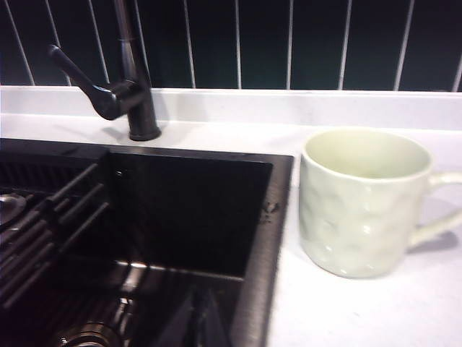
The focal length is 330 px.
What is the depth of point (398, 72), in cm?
47.4
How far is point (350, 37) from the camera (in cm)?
46.4
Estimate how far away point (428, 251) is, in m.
0.276
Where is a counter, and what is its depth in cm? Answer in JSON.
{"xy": [346, 311], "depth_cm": 23.0}
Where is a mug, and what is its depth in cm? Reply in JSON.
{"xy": [361, 203], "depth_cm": 21.4}
